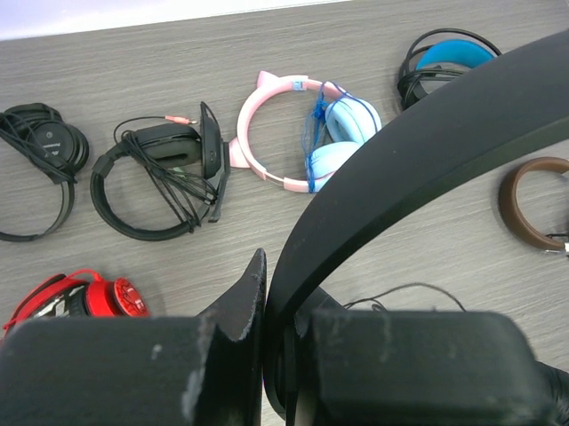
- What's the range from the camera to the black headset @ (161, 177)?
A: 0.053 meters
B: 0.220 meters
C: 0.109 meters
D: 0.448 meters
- D
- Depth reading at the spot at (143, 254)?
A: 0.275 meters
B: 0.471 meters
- B
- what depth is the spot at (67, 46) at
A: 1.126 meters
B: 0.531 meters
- B
